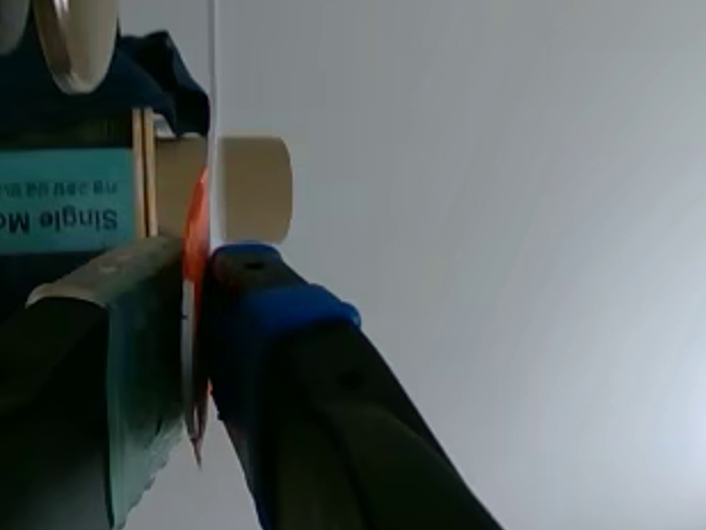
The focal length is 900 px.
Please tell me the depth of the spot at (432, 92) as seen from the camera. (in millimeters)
The camera is 1064 mm from the spot at (432, 92).
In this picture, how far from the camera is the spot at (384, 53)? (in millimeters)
About 1018 mm.
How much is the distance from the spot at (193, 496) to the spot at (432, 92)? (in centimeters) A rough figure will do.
Somewhere around 108 cm.
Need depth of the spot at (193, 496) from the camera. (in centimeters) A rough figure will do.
180 cm, roughly.
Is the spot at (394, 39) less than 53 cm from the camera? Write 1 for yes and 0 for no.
0
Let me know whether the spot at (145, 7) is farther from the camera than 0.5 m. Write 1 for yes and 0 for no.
1
